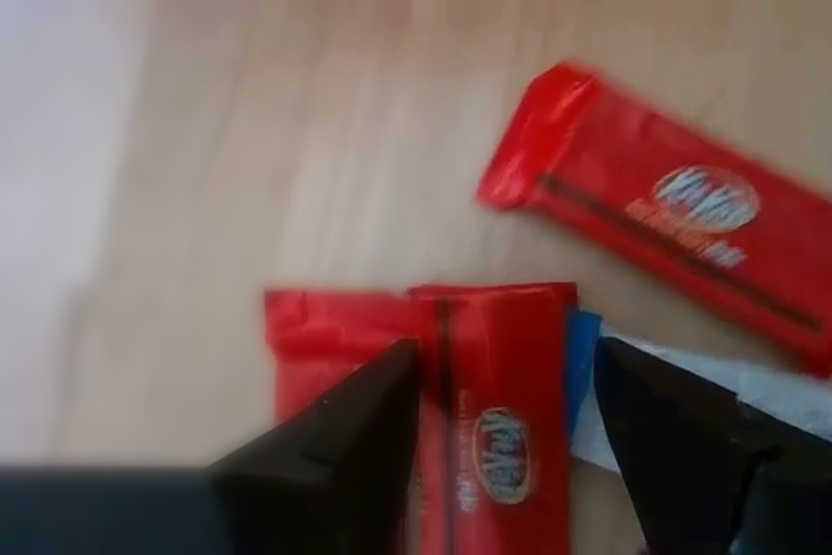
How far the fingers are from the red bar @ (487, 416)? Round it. Roughly 1cm
